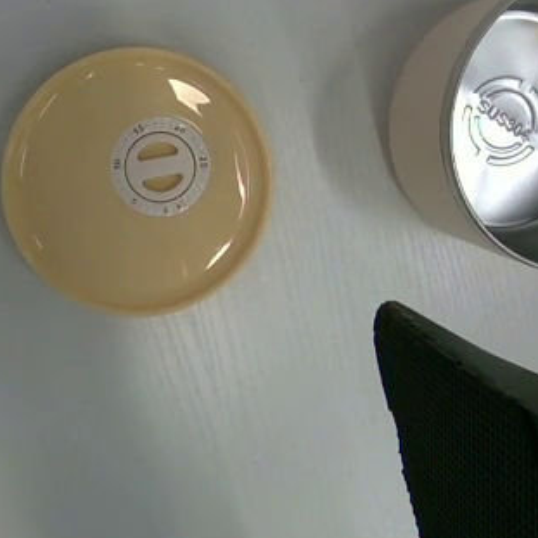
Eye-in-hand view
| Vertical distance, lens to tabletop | 11.7 inches |
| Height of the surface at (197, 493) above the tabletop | 0.0 inches |
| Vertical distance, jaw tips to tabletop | 6.0 inches |
